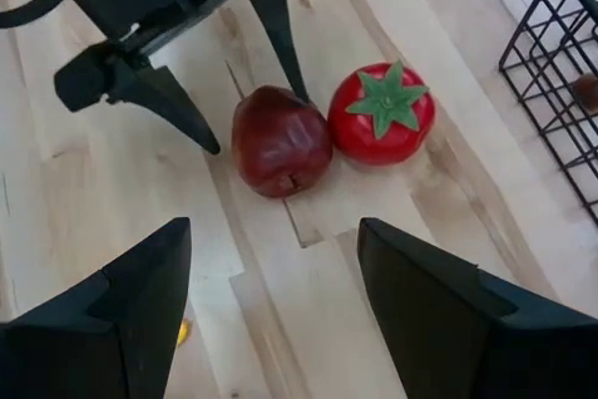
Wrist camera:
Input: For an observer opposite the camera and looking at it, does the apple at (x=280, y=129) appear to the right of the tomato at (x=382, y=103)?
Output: yes
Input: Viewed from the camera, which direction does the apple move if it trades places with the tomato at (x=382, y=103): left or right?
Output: right
